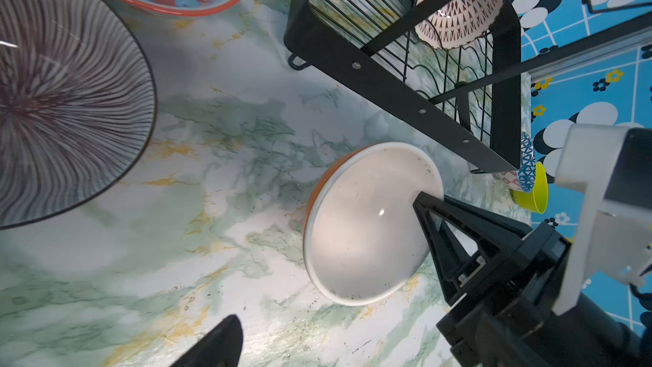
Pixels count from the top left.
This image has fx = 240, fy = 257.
- the black-and-white patterned bowl located at x=77, y=85 fingertip range: 19.7 centimeters
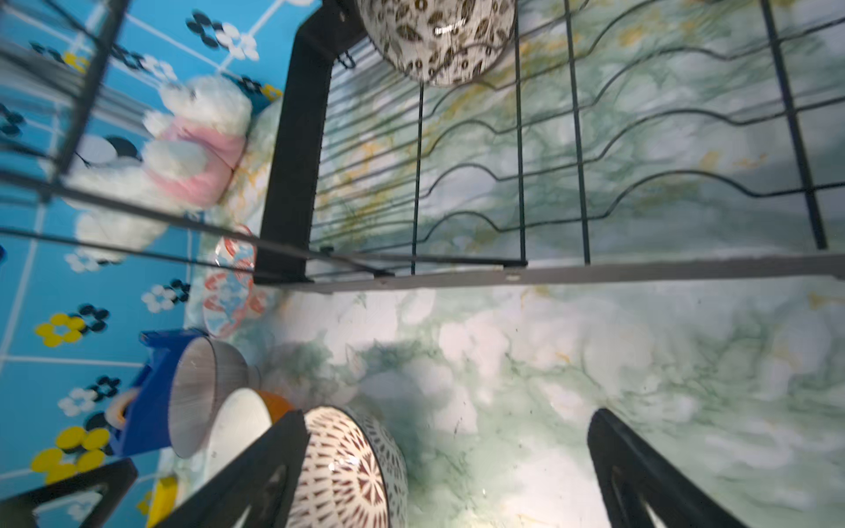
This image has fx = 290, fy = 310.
- the brown-and-white patterned bowl located at x=441, y=41 fingertip range: 28.3 centimeters
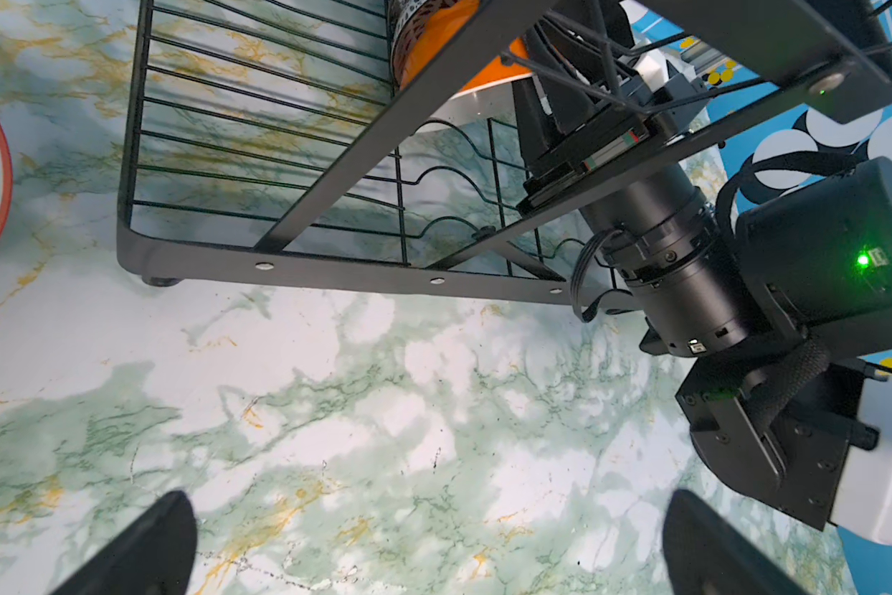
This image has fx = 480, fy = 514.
- the dish rack located at x=294, y=176 fingertip range: 24.3 centimeters
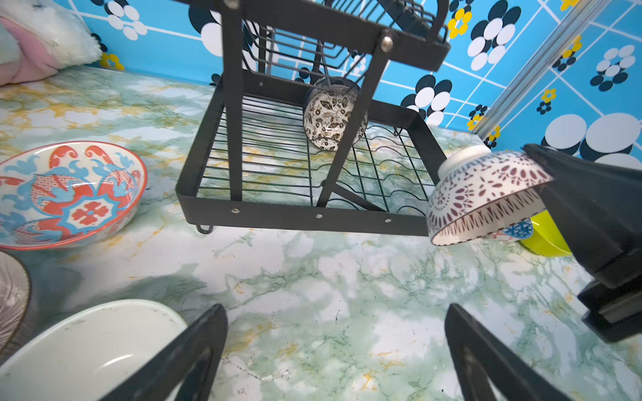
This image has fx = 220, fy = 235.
- the dish rack located at x=257, y=177 fingertip range: 29.6 centimeters
